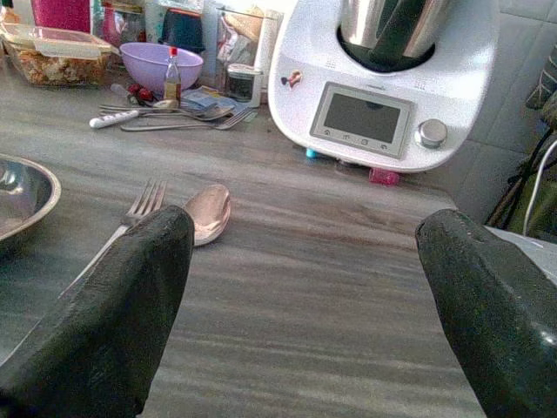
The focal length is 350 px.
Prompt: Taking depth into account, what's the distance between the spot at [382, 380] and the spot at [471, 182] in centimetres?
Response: 69.9 centimeters

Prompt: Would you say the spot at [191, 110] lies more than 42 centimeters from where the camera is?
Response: yes

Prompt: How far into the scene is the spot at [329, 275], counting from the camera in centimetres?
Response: 26.6 centimeters

